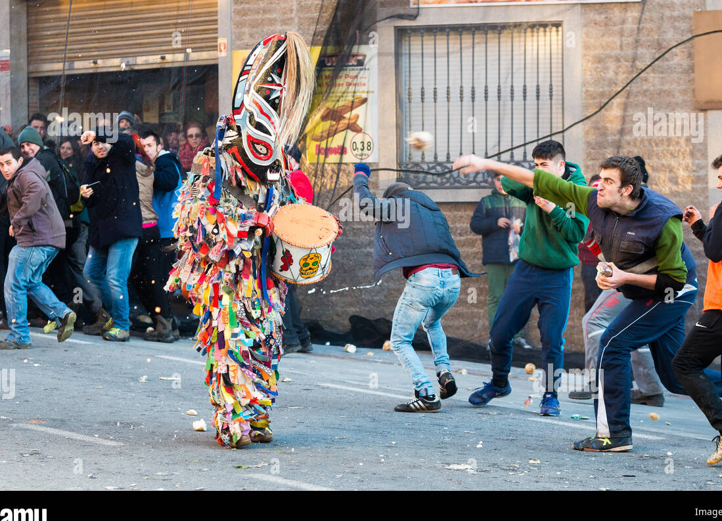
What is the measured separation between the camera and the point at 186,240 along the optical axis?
573cm

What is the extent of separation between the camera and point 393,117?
1146cm

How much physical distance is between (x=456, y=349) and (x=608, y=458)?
4.79m

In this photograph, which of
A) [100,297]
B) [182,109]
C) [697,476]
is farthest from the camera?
[182,109]

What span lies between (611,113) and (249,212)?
21.1 feet

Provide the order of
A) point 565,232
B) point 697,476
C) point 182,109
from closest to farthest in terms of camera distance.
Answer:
point 697,476 < point 565,232 < point 182,109

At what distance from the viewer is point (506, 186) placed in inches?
281

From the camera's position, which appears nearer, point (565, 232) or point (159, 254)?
point (565, 232)

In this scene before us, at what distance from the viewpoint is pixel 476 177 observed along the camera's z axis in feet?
37.4

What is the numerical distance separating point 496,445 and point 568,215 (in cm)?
185

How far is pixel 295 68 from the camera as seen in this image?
5.83 m

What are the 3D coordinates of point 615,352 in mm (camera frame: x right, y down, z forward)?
(1471, 530, 5980)

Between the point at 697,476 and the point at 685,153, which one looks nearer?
the point at 697,476

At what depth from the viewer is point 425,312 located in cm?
729

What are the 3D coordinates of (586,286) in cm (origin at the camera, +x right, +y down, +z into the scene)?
(222, 26, 1018)

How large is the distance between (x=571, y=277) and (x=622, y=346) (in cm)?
145

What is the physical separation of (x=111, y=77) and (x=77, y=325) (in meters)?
3.34

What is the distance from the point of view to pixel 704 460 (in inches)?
231

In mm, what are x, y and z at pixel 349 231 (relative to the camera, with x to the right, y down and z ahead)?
(-130, -322, 11397)

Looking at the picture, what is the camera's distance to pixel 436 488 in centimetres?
488

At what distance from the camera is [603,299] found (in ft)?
26.4

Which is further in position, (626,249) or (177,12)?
(177,12)

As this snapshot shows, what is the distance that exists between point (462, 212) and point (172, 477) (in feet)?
22.4
